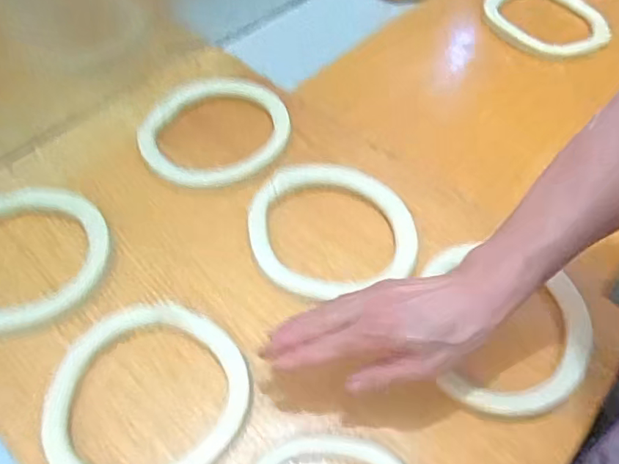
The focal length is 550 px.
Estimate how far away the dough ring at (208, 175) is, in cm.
61.3
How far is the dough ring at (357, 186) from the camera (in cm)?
54.6
